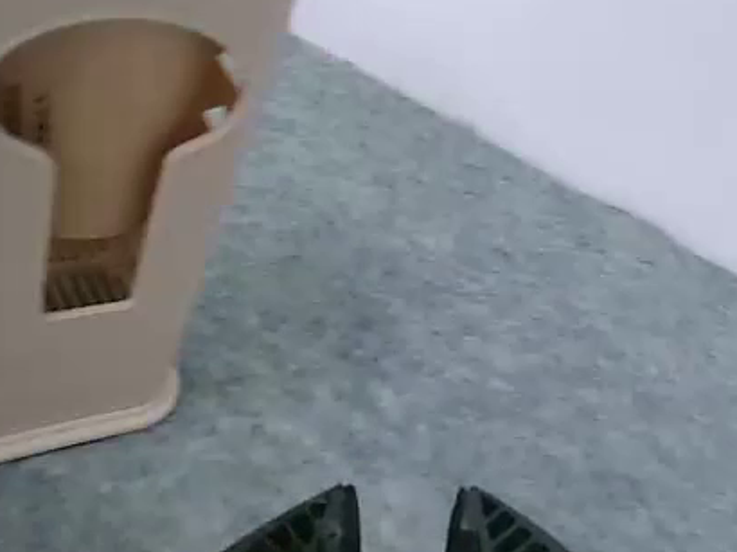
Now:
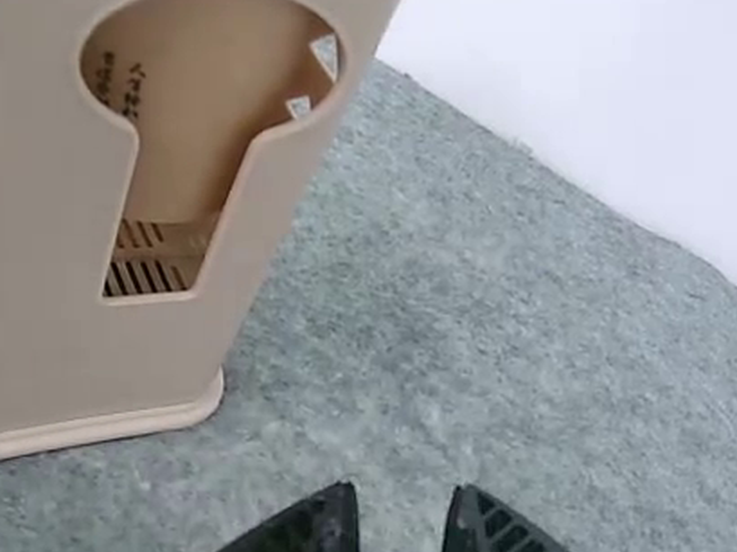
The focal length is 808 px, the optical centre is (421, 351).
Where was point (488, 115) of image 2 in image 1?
[435, 97]
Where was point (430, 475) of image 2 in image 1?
[386, 457]
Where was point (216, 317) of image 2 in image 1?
[158, 322]
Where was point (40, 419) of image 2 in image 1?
out of view
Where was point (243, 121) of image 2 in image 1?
[156, 138]
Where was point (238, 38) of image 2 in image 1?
[139, 61]
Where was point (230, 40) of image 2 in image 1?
[133, 63]
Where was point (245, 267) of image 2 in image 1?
[179, 273]
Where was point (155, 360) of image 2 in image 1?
[103, 368]
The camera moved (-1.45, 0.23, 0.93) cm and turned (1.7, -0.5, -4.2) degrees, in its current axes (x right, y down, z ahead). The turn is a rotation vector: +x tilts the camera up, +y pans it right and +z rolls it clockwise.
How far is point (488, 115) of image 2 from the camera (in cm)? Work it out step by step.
Same point in image 1: (435, 97)
Lens distortion: small
With the camera's turn undone = (435, 97) rotated by (-1.7, 0.5, 4.2) degrees = (459, 125)
Disparity in x = 459 - 488 = -29 px
Pixels from centre = 459 - 421 = 38 px
Depth = (focal length · move right - pixels from centre · move ahead) / disparity = (808 · (-1.45) - 38 · 0.93) / (-29) = (-1171.6 - 35.34) / (-29) = -1206.94 / (-29) = 41.6 cm
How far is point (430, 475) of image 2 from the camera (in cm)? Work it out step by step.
Same point in image 1: (386, 457)
Lens distortion: small
With the camera's turn undone = (386, 457) rotated by (-1.7, 0.5, 4.2) degrees = (384, 479)
Disparity in x = 384 - 430 = -46 px
Pixels from centre = 384 - 421 = -37 px
Depth = (focal length · move right - pixels from centre · move ahead) / disparity = (808 · (-1.45) - (-37) · 0.93) / (-46) = (-1171.6 - (-34.41)) / (-46) = -1137.19 / (-46) = 24.7 cm
